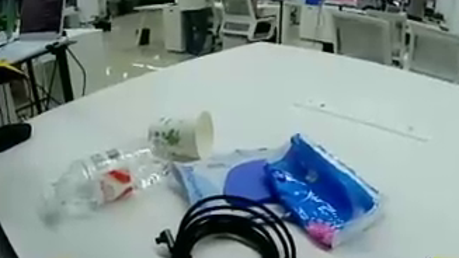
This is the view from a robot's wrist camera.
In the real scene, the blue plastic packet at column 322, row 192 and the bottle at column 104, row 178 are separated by 26 centimetres, point to point.
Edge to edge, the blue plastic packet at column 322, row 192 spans 8 centimetres.
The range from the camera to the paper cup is 40 centimetres.
